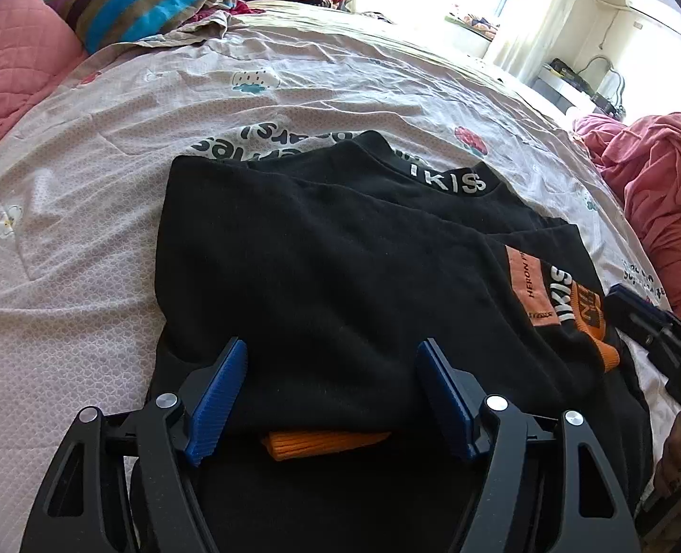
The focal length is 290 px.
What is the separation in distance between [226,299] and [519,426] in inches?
4.44

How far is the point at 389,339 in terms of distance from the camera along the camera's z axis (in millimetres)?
119

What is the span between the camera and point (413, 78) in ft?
1.402

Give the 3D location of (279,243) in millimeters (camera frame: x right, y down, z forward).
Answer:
(-28, -15, 132)

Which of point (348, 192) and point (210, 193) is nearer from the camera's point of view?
point (210, 193)

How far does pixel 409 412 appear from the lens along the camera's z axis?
0.328ft

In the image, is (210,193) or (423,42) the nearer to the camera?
(210,193)

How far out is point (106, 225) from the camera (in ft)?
0.445

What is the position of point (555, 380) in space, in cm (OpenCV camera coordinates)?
(13.3, 6.4, 13.6)

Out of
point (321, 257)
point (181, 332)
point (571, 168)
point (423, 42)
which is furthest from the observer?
point (423, 42)

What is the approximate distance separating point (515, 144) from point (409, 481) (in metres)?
0.519

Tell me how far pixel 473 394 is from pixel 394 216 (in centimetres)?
12.0

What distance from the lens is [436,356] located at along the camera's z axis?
0.332 ft

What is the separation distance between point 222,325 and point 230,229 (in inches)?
1.89

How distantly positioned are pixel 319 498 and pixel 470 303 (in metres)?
0.124

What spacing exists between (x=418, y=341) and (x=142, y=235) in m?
0.160

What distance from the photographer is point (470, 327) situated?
0.466 ft

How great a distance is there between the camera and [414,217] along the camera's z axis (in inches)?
7.17

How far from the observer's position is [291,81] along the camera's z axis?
11.81 inches

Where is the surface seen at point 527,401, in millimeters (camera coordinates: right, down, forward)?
(98, 65, 120)

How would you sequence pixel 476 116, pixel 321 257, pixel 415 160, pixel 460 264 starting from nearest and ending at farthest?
pixel 321 257
pixel 460 264
pixel 415 160
pixel 476 116

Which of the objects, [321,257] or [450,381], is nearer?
[450,381]

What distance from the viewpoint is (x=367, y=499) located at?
0.089m
